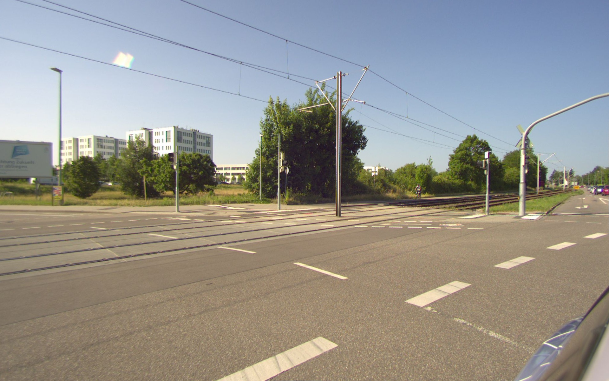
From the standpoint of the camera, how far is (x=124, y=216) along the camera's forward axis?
605 inches

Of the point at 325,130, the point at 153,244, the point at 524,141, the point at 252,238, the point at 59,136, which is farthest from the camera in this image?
the point at 325,130

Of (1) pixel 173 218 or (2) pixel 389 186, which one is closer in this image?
(1) pixel 173 218

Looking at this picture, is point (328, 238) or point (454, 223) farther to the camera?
point (454, 223)

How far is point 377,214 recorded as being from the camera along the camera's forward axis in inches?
679

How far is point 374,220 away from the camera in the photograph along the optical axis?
14.3 m

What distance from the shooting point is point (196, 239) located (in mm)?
9323

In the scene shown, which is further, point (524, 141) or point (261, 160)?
point (261, 160)

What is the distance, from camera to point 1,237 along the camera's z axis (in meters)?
9.55

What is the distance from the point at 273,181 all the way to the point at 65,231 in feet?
57.1

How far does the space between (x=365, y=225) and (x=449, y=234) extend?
139 inches

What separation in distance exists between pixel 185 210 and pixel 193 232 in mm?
7492

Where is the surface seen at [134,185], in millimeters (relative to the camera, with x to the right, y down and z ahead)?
(-35759, -269, 67835)

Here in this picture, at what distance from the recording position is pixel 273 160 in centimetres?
2753

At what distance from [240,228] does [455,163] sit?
57.4 metres

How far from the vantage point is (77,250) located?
25.4 feet

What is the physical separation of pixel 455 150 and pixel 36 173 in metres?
65.1

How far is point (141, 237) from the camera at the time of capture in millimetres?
9637

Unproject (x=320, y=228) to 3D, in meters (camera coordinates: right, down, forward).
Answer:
(0.75, 1.50, 11.86)

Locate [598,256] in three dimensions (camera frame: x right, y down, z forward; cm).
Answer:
(625, 139, 660)

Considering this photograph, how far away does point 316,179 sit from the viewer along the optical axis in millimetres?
30237

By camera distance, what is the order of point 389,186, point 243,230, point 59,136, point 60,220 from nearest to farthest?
point 243,230 < point 60,220 < point 59,136 < point 389,186

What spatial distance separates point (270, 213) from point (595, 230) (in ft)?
43.6
